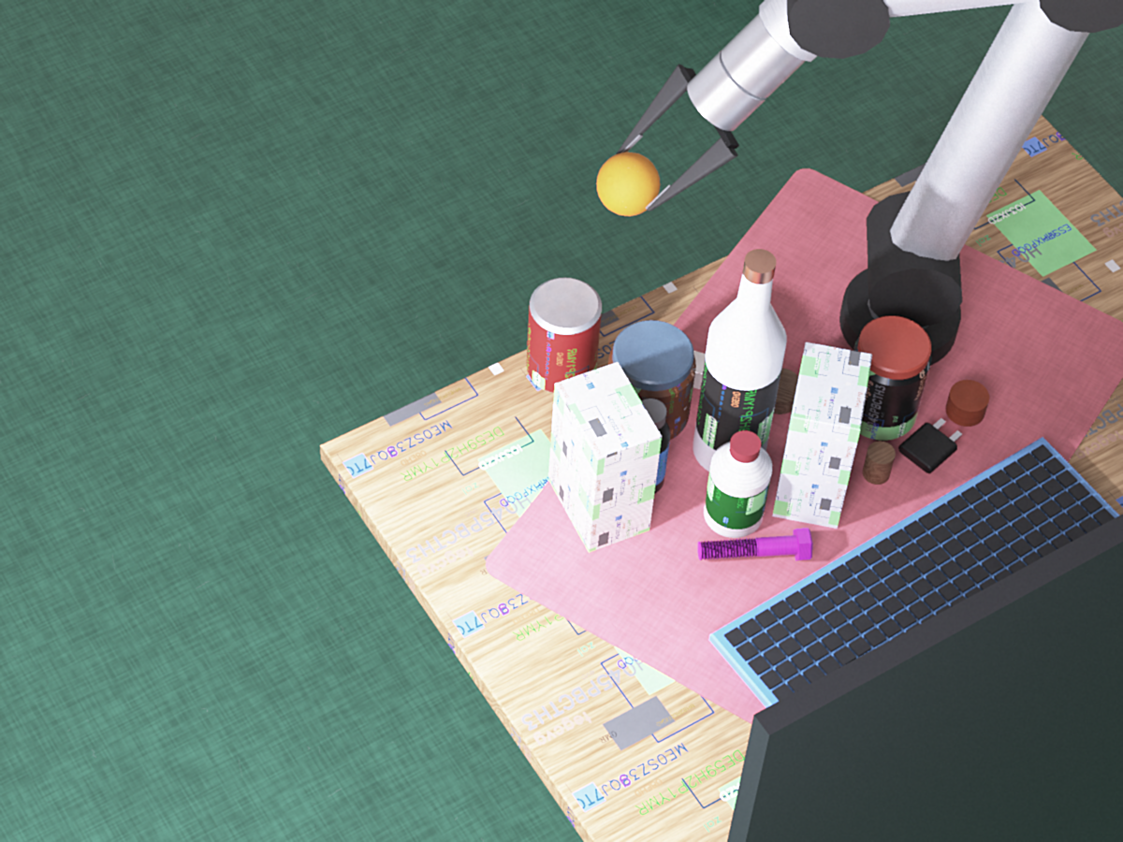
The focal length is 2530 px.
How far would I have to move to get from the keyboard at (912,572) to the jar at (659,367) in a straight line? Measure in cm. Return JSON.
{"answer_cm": 32}
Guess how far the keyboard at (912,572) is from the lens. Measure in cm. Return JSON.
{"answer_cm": 251}
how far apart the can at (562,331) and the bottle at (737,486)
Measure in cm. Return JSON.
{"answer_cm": 25}
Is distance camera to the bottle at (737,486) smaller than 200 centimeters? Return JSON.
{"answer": false}
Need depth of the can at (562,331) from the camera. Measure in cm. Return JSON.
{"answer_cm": 256}
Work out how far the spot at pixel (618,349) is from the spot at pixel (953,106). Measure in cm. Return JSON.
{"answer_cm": 146}
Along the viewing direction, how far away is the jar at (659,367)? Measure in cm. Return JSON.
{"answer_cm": 254}
